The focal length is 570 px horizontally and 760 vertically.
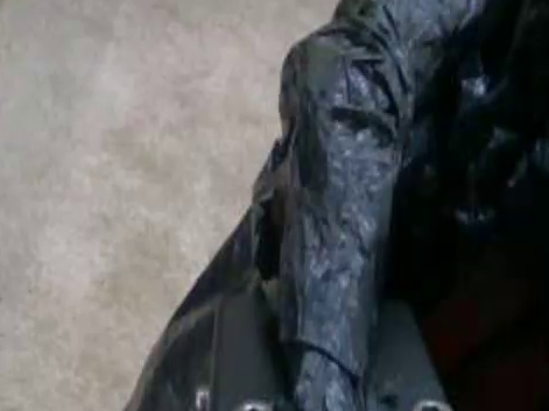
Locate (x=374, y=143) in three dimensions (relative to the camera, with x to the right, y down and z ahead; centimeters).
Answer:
(2.0, -0.9, 11.6)

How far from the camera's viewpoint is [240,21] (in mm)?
1025

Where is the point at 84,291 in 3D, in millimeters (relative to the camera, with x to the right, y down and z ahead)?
(-183, 63, 543)

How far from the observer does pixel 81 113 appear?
0.71 metres

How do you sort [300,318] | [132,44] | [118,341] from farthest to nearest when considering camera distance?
[132,44] > [118,341] > [300,318]

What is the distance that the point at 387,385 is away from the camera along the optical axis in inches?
3.91

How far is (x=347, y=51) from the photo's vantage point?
125mm

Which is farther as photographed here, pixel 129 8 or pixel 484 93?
pixel 129 8

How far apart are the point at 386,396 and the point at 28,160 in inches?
23.73

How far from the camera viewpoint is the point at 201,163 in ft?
2.42

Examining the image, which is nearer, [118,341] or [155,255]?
[118,341]

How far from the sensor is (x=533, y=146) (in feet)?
0.58

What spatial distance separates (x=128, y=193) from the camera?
650mm

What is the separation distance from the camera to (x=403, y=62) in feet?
0.43

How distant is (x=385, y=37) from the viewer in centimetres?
13.0

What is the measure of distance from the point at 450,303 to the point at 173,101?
64.7cm

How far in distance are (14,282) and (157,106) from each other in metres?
0.31

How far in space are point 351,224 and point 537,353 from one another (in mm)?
145

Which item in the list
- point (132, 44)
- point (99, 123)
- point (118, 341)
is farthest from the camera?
point (132, 44)

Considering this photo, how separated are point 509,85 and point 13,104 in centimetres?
63.1

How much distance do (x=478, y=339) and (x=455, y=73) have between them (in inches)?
3.51

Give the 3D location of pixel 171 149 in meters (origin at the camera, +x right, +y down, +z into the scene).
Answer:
(-0.130, -0.053, 0.733)

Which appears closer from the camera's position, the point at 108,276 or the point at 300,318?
the point at 300,318
